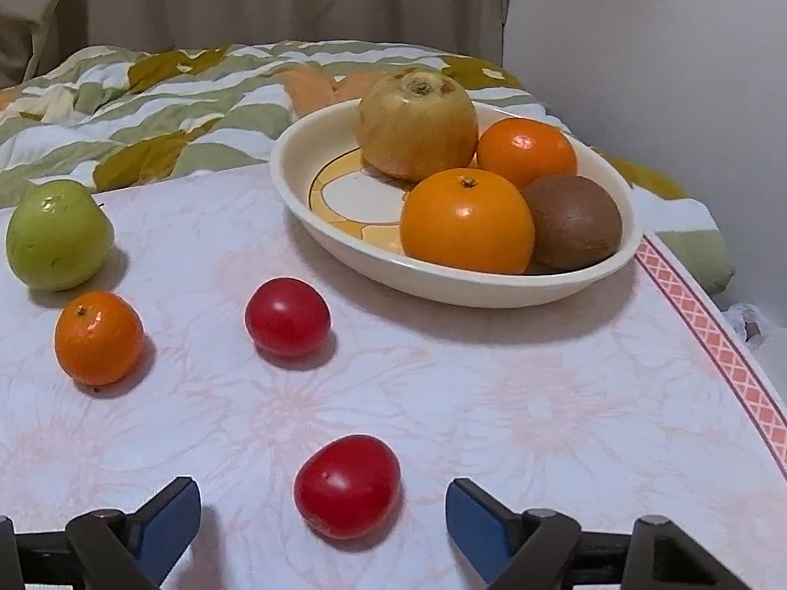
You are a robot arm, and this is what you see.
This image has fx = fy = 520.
The physical width of the red tomato @ (348, 496) comes out to 3.3 cm.
The yellow-brown fruit @ (417, 121) is at a depth of 25.3 cm.
Weighing the brown kiwi @ (578, 220) against the red tomato @ (348, 496) for camera distance, the nearer is the red tomato.
